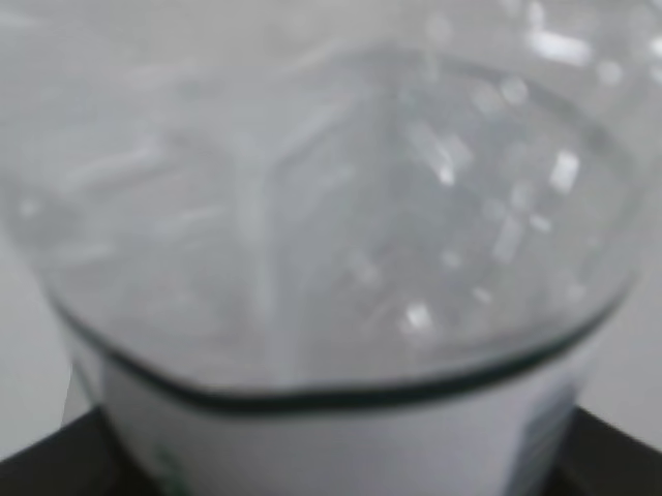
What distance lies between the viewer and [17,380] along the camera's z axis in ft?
1.07

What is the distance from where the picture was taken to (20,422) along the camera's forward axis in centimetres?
32.7

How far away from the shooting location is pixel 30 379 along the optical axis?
13.25 inches
